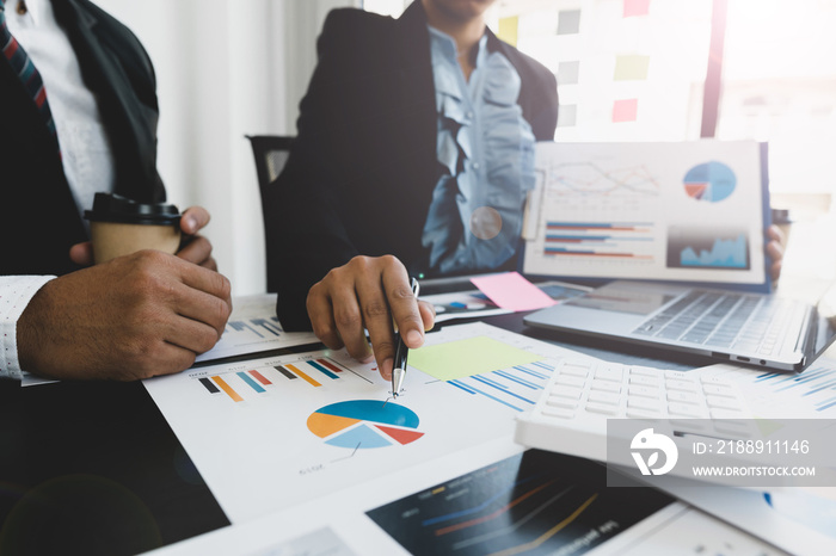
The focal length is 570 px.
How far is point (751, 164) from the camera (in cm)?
79.9
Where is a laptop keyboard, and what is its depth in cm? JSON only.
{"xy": [723, 321], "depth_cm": 58.7}
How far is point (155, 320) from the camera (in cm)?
44.3
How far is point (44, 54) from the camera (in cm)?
80.2
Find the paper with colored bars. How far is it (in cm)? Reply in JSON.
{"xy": [345, 413], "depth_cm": 38.5}
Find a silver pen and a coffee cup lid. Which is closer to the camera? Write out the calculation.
Silver pen: at (400, 354), depth ≈ 43.3 cm
Coffee cup lid: at (131, 211), depth ≈ 52.2 cm
Depths: 43.3 < 52.2
Closer: silver pen
